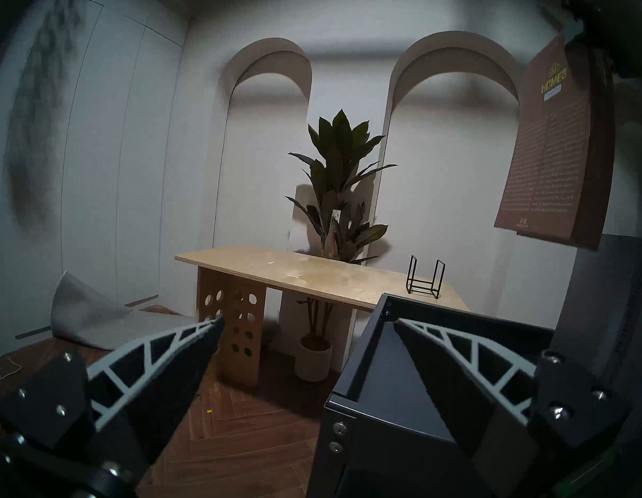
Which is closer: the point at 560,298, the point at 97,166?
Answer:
point at 560,298
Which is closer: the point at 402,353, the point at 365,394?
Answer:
point at 365,394
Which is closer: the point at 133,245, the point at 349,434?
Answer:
point at 349,434
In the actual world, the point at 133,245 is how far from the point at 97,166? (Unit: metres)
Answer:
0.651
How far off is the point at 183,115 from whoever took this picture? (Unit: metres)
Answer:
1.887
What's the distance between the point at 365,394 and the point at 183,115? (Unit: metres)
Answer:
2.325
